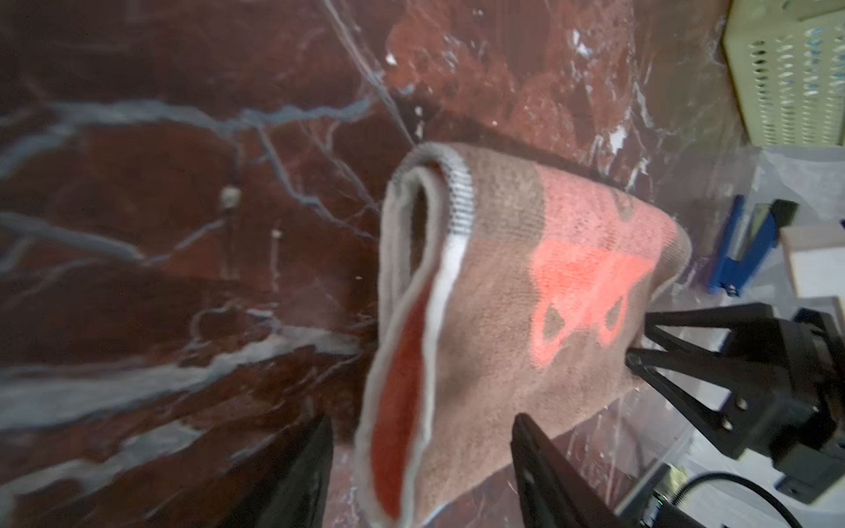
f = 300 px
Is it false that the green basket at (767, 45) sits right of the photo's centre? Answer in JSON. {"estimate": "no"}
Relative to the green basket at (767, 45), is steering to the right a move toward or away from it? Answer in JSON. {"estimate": "toward"}
